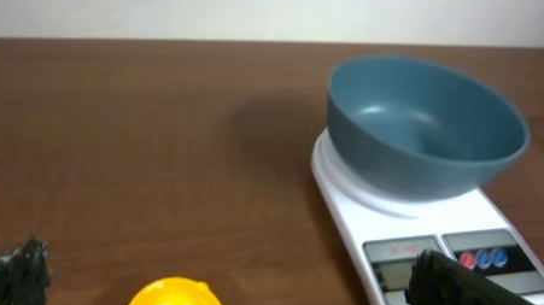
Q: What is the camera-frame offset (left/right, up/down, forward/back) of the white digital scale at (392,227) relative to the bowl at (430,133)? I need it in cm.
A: Left: 7 cm / down: 8 cm / back: 8 cm.
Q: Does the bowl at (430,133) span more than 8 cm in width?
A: Yes.
